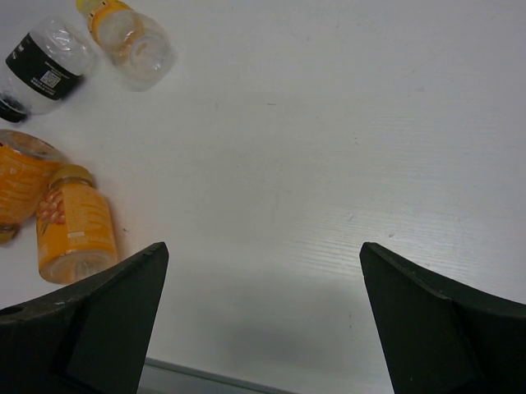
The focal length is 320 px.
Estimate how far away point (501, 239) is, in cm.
27.2
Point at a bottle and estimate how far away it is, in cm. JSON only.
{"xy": [77, 249], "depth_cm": 27.0}
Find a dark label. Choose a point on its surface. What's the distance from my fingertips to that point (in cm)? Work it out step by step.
Where the fingertips would meet: pixel (262, 250), depth ≈ 14.9 cm
Dark label: pixel (41, 73), depth ≈ 35.8 cm
Ahead = object depth - fingertip depth = 35.8 - 14.9 = 20.9 cm
Right of the fingertips ≈ -25.1 cm
Down from the fingertips ≈ -16.5 cm
Total distance = √(ahead² + right² + down²) = √(20.9² + (-25.1)² + (-16.5)²) = 36.6 cm
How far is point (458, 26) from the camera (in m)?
0.325
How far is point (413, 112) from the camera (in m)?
0.313
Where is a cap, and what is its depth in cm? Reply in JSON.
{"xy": [71, 170], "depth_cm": 33.2}
